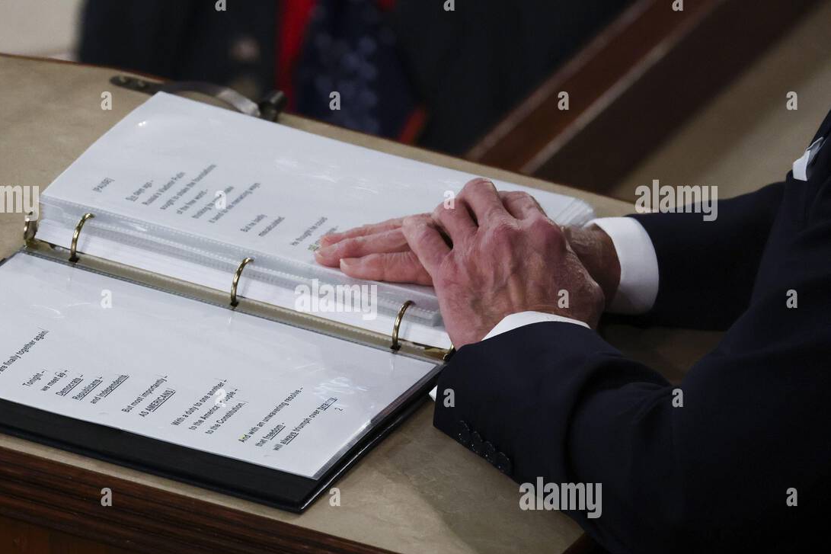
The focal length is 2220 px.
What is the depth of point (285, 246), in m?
1.351
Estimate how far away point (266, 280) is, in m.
1.339
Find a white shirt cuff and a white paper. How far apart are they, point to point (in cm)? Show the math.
White shirt cuff: pixel (520, 321), depth ≈ 129.1 cm
White paper: pixel (247, 204), depth ≈ 139.0 cm
Gap in the image plane ≈ 17.9 cm
Depth gap = 139.0 − 129.1 = 9.9 cm
Total distance = √(gap in the image plane² + depth gap²) = √(17.9² + 9.9²) = 20.5 cm
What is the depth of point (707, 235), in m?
1.450
